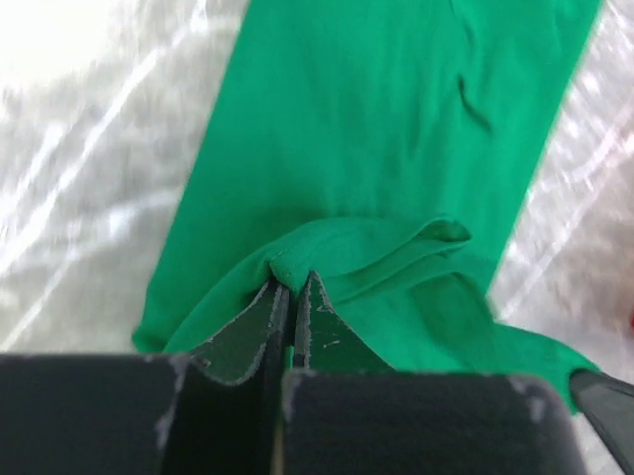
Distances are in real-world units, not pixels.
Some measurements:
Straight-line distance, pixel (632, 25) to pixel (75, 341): 412 mm.
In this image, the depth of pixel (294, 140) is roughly 224 mm.
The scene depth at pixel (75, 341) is 212 mm.
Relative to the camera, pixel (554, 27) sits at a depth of 267 mm.
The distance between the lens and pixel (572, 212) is 349 mm.
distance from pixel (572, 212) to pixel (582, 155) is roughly 44 mm
